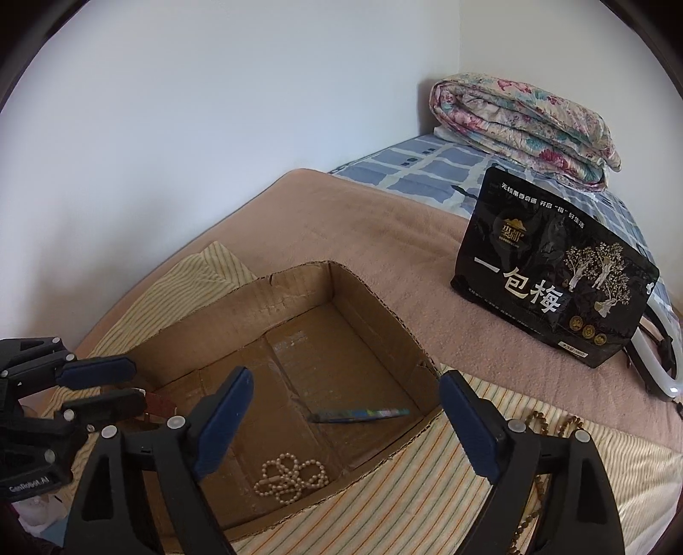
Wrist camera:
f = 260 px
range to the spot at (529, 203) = 19.5 cm
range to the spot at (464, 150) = 72.4 cm
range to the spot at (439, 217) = 39.2 cm
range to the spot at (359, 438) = 18.6 cm
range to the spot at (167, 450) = 5.5 cm
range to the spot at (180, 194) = 34.2 cm
